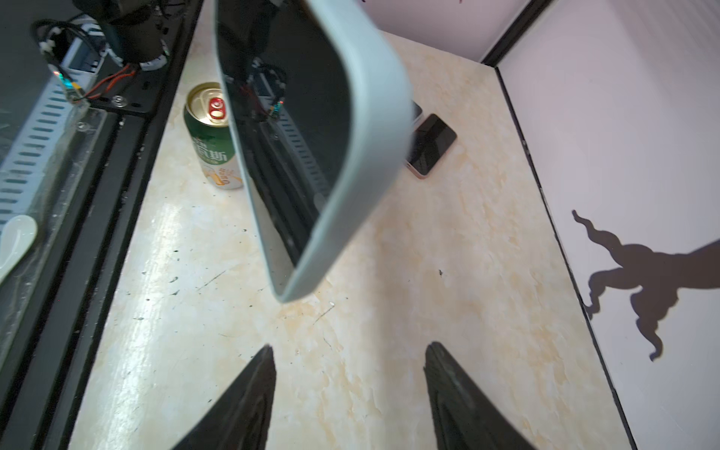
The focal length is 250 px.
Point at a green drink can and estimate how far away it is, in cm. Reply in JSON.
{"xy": [206, 113], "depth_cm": 24.7}
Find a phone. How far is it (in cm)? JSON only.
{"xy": [436, 136], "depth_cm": 49.6}
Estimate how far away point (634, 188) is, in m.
0.444
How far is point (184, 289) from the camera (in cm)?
28.3
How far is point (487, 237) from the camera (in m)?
0.453
